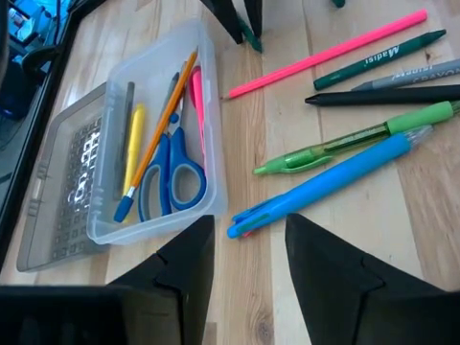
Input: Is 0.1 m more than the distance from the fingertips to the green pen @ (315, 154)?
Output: nope
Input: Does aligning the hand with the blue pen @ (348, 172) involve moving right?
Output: yep
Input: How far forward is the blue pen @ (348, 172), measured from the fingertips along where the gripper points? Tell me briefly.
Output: Roughly 0.089 m ahead of the tips.
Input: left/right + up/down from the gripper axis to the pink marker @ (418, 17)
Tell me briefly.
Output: Move the gripper 0.127 m right and 0.087 m up.
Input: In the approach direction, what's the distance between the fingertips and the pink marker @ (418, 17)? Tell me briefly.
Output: Around 0.146 m forward.
